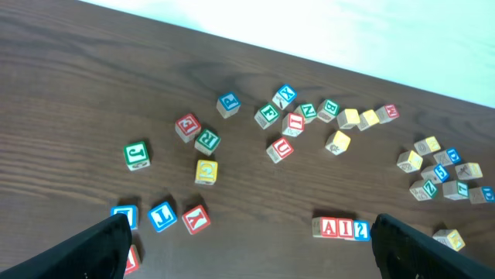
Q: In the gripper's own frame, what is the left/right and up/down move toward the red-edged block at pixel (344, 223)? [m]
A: right 0.156, then down 0.231
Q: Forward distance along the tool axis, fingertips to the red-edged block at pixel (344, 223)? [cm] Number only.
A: 23.7
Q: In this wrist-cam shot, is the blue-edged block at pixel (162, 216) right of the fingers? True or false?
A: False.
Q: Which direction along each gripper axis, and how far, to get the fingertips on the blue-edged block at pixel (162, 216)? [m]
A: left 0.118, then down 0.172, then forward 0.189
